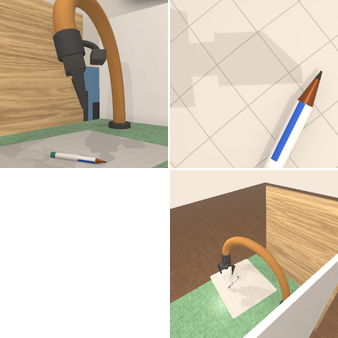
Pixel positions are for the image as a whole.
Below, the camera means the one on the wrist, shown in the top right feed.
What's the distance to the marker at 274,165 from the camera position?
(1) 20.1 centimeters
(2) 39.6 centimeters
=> 1
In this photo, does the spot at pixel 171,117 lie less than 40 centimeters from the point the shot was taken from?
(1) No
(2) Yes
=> 2
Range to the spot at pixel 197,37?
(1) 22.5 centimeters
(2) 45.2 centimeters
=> 1
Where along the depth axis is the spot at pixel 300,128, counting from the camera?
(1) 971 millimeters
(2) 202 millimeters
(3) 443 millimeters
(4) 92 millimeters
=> 2
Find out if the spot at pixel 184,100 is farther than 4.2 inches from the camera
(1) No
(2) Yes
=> 2
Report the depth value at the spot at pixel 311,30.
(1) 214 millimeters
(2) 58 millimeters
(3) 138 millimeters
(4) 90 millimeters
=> 1
